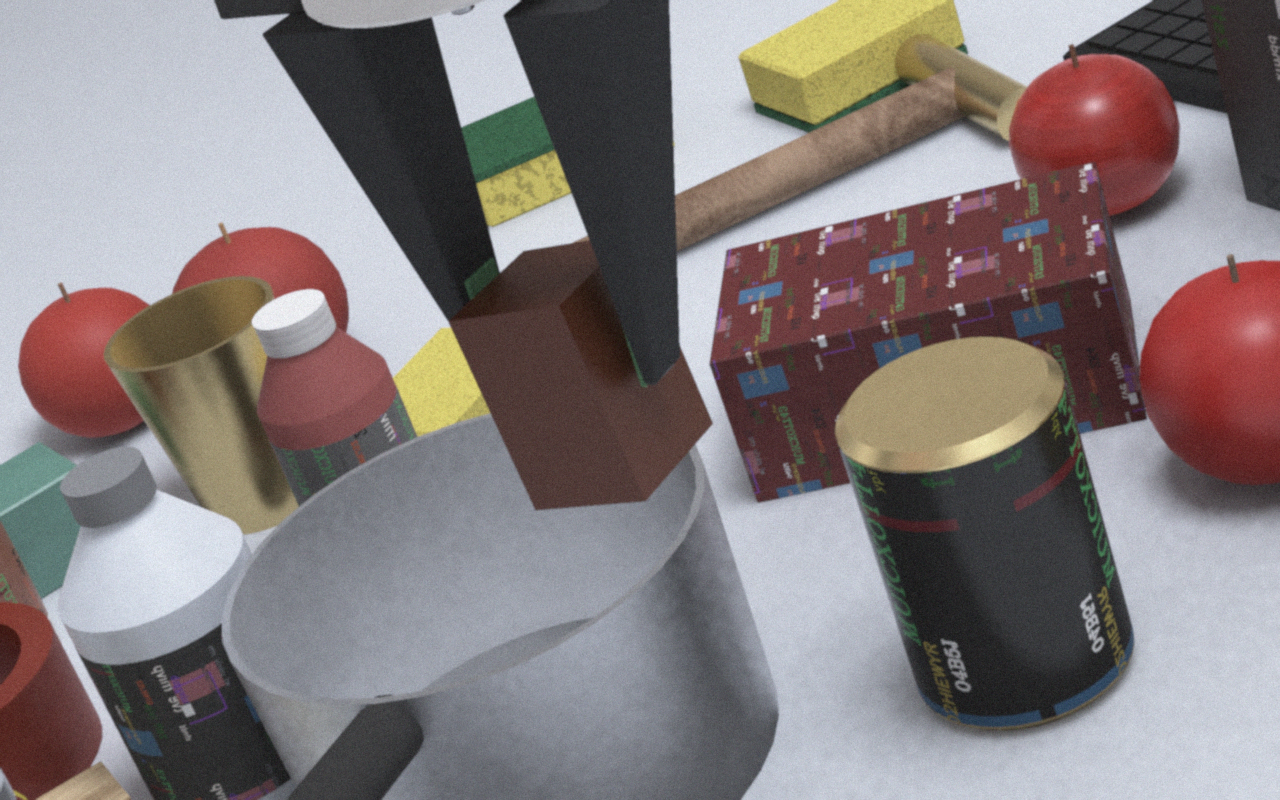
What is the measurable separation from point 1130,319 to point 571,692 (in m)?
0.329

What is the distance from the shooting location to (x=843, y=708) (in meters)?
0.874

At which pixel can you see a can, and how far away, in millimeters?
[987, 532], 792 millimeters

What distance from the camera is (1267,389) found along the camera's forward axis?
0.863 meters

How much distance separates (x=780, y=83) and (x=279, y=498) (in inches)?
13.95

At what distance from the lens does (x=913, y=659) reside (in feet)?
2.765

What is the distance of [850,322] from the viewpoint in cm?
96.6

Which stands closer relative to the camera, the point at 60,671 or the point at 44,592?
the point at 60,671

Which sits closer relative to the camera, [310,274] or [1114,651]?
[1114,651]

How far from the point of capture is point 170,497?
89.6 cm

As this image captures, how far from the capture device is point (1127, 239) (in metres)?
1.095

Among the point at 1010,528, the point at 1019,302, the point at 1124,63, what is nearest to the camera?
the point at 1010,528

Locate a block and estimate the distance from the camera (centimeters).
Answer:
(574, 384), 56.9 centimeters

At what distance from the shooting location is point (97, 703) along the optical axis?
3.386 feet

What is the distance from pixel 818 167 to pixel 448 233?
2.161 feet

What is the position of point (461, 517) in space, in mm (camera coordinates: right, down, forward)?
(-65, 43, 944)

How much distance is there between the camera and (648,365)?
1.869 ft

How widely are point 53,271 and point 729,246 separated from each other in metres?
0.450

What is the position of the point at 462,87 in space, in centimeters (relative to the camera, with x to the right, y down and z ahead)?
(-10.4, -18.3, 150.8)
